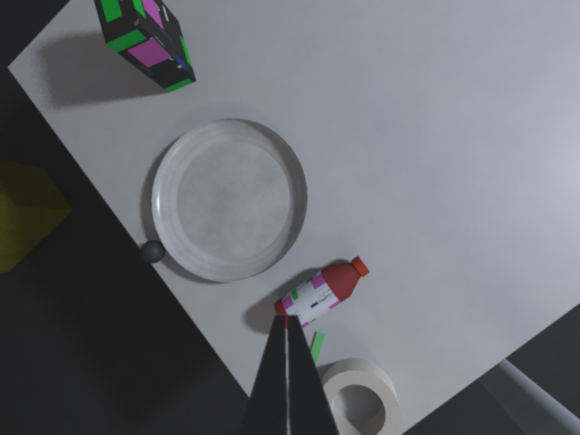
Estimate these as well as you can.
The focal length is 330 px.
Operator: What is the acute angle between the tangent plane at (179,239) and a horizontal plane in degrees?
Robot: 24
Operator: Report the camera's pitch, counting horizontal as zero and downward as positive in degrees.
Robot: 79
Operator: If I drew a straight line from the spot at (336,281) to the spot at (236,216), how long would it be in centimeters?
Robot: 20.1
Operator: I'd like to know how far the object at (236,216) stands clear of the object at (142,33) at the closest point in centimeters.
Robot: 9.1
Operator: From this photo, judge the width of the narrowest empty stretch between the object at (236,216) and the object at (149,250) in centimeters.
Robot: 0.9
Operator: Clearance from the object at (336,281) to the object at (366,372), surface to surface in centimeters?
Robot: 7.7
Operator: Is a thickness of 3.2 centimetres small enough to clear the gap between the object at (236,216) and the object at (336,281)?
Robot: Yes.
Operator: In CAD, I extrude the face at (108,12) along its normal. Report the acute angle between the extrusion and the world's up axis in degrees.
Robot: 0
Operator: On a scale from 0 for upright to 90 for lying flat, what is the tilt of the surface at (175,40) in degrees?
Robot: 0
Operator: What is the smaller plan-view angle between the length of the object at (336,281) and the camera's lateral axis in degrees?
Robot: 35
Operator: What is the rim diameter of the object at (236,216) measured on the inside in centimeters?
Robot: 26.7
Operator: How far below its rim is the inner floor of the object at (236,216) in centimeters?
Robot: 2.3
